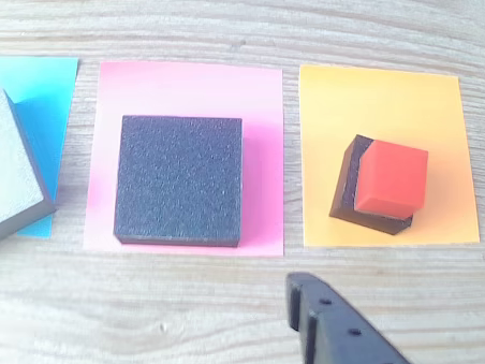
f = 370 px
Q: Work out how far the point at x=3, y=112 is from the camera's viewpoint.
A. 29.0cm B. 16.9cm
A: A.
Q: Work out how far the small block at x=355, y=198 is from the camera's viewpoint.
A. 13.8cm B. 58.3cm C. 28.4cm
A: C.
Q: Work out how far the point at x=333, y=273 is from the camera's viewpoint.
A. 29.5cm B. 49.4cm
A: A.
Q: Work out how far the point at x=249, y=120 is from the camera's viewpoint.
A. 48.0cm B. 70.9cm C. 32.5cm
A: C.
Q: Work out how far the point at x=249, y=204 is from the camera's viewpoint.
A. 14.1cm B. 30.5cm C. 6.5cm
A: B.
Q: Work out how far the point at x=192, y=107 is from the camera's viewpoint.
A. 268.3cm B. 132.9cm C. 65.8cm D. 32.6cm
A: D.
